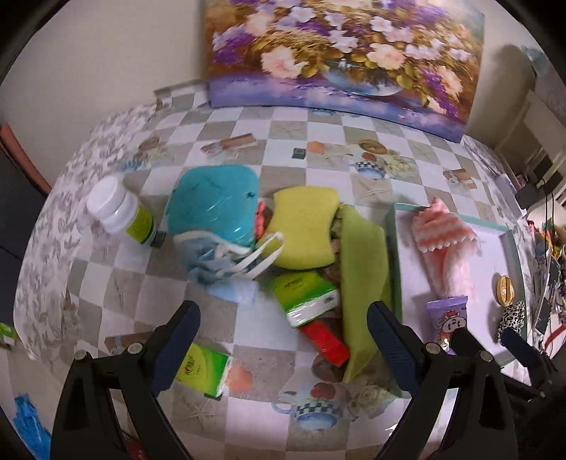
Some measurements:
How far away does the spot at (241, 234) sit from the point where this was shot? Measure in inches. 7in
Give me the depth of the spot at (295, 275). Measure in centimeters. 21cm
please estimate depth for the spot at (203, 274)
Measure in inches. 7in
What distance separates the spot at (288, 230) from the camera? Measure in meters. 0.22m
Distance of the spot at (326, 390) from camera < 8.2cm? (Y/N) N
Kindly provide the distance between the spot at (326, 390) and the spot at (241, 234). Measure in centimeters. 18cm
